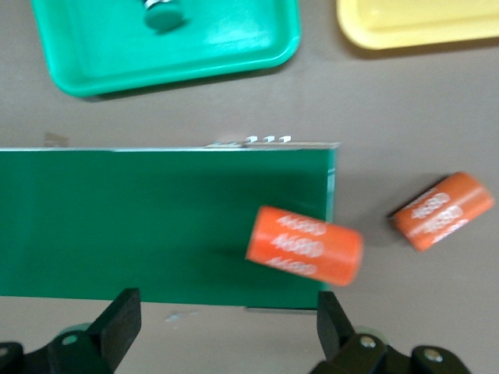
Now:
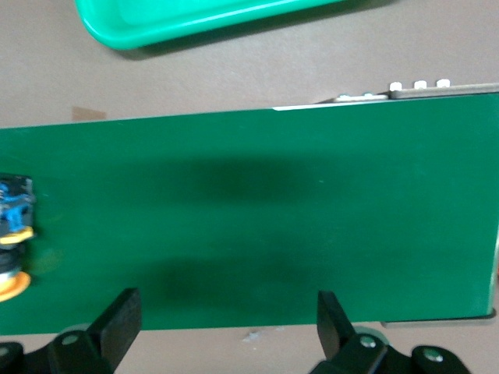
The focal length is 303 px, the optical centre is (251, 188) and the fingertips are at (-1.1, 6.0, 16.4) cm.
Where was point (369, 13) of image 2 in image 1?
[259, 79]
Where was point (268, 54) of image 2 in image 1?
[185, 103]
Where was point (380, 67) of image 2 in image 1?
[267, 117]
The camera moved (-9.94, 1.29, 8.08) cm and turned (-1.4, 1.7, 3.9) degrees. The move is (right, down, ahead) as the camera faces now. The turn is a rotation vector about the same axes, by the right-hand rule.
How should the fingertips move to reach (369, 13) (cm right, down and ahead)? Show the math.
Same point in image 1: (259, 79)
Lens distortion: small
Corrected for the turn = (259, 79) rotated by (1.4, -1.7, -3.9) degrees = (242, 71)
Parallax in x = 242 - 369 = -127 px
Pixels from centre = 242 - 251 = -9 px
Depth = (focal length * move right - pixels from centre * move ahead) / parallax = (303 * (-9.94) - (-9) * 8.08) / (-127) = (-3011.82 - (-72.72)) / (-127) = -2939.1 / (-127) = 23.1 cm
Right of the camera ≈ 9.2 cm
Down from the camera ≈ -13.5 cm
From the fingertips = (right, down, depth) - fingertips = (9.2, -13.5, 23.1) - (-1.1, 6.0, 16.4) = (10.3, -19.5, 6.7) cm
Is that point where the fingertips would close? no
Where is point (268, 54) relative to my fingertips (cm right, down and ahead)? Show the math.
Same point in image 1: (185, 103)
Lens distortion: small
Corrected for the turn = (185, 103) rotated by (1.4, -1.7, -3.9) degrees = (169, 99)
Parallax in x = 169 - 268 = -99 px
Pixels from centre = 169 - 251 = -82 px
Depth = (focal length * move right - pixels from centre * move ahead) / parallax = (303 * (-9.94) - (-82) * 8.08) / (-99) = (-3011.82 - (-662.56)) / (-99) = -2349.26 / (-99) = 23.7 cm
Right of the camera = (x - centre x) * depth / focal length = (268 - 251) * 23.7 / 303 = 1.3 cm
Down from the camera = (y - centre y) * depth / focal length = (54 - 188) * 23.7 / 303 = -10.5 cm
From the fingertips = (right, down, depth) - fingertips = (1.3, -10.5, 23.7) - (-1.1, 6.0, 16.4) = (2.4, -16.5, 7.3) cm
Is that point where the fingertips would close? no
